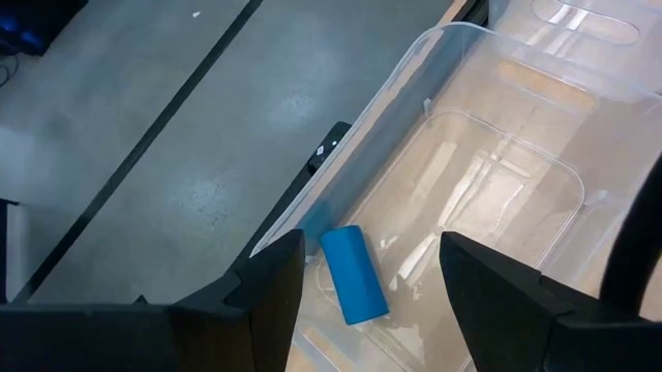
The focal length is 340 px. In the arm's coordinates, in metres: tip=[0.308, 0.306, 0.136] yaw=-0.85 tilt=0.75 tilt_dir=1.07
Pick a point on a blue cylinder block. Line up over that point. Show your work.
Blue cylinder block: at (354, 273)
Spot straight below the gripper: (409, 280)
Gap right in the picture ≈ -0.032 m
Gap up in the picture ≈ 0.003 m
Picture right, in the arm's axes = (cos(yaw), sin(yaw)) = (cos(-0.85), sin(-0.85)) = (0.660, -0.751)
Picture up, in the arm's axes = (-sin(yaw), cos(yaw)) = (0.751, 0.660)
Move = gap right * picture right + gap up * picture up = -0.032 * (0.660, -0.751) + 0.003 * (0.751, 0.660) = (-0.019, 0.026) m
New position = tip + move = (0.308, 0.306) + (-0.019, 0.026) = (0.289, 0.332) m
Length of the move = sqrt((-0.019)^2 + 0.026^2) = 0.032 m
Lined up before moving (within 0.02 m)? 0.032 >= 0.02, so no
